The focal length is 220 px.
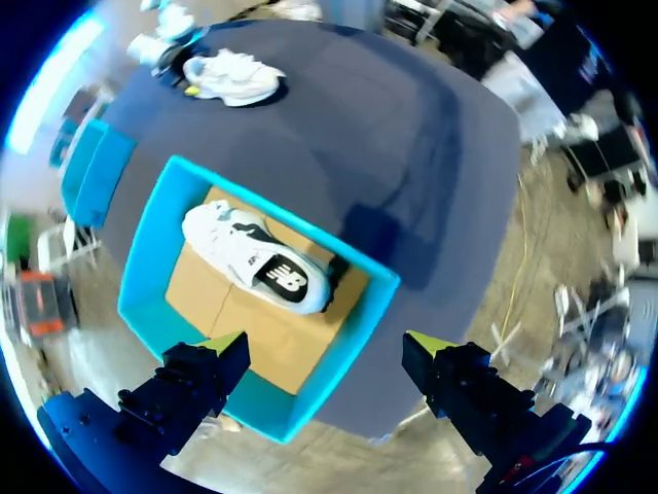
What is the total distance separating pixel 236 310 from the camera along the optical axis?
375 millimetres

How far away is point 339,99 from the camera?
0.39 m

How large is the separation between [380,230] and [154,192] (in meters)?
0.39

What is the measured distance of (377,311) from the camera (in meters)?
0.23

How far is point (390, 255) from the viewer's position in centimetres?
37.1

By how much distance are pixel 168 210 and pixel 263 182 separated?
0.19 m

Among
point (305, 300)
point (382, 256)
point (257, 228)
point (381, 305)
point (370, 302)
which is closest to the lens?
point (381, 305)

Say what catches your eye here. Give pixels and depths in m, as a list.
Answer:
- white shoe (258,258): 0.267 m

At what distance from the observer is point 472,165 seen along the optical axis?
14.55 inches

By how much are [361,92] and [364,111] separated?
0.205 feet

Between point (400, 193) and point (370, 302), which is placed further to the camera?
point (400, 193)

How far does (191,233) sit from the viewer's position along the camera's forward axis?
1.035 feet

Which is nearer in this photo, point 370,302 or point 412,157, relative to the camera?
point 370,302

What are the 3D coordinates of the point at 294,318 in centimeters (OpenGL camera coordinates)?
(-5.8, -11.7, -37.0)

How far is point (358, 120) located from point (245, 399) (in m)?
0.55

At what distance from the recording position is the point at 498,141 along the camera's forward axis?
0.37m

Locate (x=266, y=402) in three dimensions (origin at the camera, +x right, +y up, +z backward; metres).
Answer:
(-0.102, -0.255, -0.294)

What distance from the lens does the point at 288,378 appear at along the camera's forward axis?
364 millimetres
